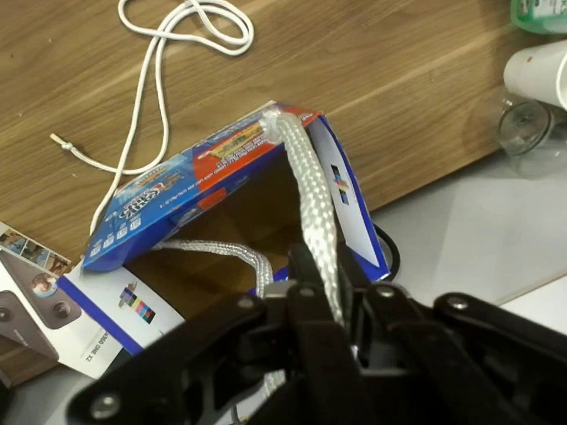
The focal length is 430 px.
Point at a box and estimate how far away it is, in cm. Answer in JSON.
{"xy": [3, 293], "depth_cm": 54.0}
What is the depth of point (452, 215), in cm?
57.5
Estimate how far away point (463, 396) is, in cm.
7.7
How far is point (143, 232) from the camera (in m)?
0.36
